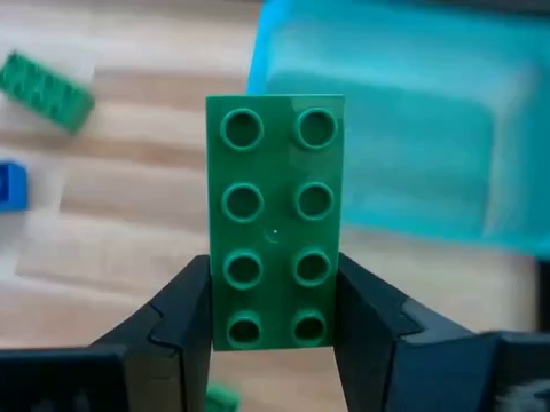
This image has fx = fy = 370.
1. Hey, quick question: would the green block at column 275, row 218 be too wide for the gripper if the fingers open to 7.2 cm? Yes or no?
no
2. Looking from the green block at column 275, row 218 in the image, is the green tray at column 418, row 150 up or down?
up
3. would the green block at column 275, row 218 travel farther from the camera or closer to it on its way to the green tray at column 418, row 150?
farther
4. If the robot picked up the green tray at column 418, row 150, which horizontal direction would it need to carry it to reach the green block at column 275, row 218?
left
